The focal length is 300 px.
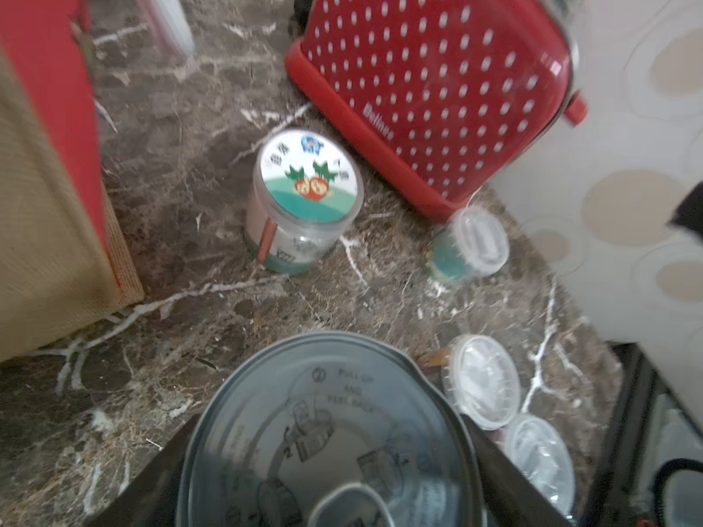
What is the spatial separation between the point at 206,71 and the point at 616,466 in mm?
637

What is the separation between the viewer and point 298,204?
7.91 inches

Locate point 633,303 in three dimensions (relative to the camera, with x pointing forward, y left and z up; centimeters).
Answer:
(47.9, -42.2, -5.6)

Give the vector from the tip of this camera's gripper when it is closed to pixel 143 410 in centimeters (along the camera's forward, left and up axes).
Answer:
(9.5, 13.5, -4.4)

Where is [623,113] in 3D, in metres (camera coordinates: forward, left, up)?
(0.399, -0.341, 0.177)

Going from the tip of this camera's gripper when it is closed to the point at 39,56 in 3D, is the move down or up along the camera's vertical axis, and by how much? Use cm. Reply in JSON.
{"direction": "up", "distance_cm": 11.3}

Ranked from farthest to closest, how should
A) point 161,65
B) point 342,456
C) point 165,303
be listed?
point 161,65 > point 165,303 > point 342,456

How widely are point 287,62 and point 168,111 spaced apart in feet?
0.488

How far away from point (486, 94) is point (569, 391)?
0.347 metres

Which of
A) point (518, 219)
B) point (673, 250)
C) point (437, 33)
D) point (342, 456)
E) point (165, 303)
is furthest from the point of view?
point (518, 219)

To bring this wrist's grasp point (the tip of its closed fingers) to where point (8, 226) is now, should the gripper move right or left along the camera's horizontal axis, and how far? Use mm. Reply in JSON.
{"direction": "left", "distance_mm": 122}

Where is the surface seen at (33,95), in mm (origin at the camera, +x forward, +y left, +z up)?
(80, 95, 47)

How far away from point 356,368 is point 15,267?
0.154 metres

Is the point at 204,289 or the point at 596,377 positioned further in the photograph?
the point at 596,377

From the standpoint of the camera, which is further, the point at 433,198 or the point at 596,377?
the point at 596,377

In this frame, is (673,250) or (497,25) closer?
(497,25)

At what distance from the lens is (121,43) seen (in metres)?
0.279

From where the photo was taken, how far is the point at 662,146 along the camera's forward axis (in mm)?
390

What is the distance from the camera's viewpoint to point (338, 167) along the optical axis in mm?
229

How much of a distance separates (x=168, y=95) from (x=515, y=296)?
461mm

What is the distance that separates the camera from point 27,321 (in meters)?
0.149

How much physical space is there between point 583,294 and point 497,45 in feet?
1.443

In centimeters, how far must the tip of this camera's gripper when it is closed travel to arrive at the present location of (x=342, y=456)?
1.8

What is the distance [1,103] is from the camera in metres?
0.074

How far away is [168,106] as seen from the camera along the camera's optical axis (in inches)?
10.91

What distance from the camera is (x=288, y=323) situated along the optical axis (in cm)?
25.6

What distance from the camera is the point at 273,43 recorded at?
0.376 metres
